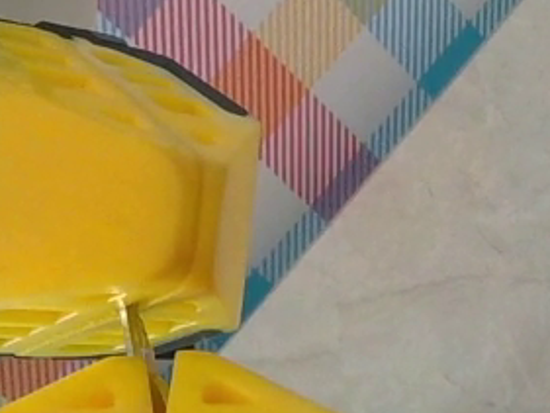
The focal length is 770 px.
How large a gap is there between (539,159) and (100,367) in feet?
1.90

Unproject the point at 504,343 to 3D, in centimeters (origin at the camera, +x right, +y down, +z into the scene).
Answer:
(14.3, 8.5, 53.6)

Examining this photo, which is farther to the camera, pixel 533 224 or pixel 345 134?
pixel 345 134

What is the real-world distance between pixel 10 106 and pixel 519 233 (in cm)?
53.6

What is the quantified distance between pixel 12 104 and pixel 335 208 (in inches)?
29.98

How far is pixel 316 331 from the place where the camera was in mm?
674

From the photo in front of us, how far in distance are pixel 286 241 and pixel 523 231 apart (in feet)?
0.97

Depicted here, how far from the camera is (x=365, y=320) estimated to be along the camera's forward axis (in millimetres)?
640

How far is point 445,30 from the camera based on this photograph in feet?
2.76

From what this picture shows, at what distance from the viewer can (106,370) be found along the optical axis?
0.09 metres

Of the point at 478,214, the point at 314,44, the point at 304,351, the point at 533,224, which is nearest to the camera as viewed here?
the point at 533,224

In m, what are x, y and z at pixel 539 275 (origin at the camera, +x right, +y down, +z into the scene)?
(0.171, 0.043, 0.550)

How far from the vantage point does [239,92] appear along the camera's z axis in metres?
0.77

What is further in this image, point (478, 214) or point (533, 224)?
point (478, 214)

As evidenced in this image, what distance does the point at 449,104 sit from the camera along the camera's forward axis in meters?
0.75

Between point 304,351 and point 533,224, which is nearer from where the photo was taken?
point 533,224

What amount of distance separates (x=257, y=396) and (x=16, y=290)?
0.03 m

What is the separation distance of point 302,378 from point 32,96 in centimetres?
58.0

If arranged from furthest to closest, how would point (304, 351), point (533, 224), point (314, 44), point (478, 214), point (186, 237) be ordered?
point (314, 44), point (304, 351), point (478, 214), point (533, 224), point (186, 237)

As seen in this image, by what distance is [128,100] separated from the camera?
10.4 cm

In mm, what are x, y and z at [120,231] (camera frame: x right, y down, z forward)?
(-18, 3, 87)

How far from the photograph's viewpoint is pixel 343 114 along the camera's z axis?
0.82 m

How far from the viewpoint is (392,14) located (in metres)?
0.81
